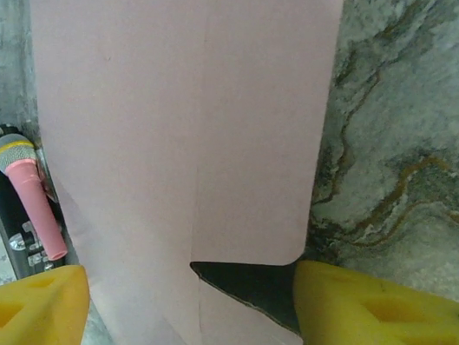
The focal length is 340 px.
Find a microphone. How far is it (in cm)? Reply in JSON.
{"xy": [14, 156], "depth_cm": 42.8}
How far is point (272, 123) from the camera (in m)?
0.101
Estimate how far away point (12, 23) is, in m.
0.363
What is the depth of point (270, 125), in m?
0.101
